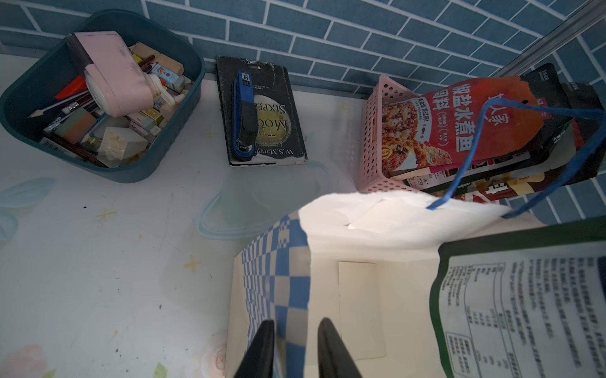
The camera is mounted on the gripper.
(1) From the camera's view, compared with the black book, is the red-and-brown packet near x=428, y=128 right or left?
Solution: right
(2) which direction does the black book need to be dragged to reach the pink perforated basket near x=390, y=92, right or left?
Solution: right
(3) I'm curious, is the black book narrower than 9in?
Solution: Yes.
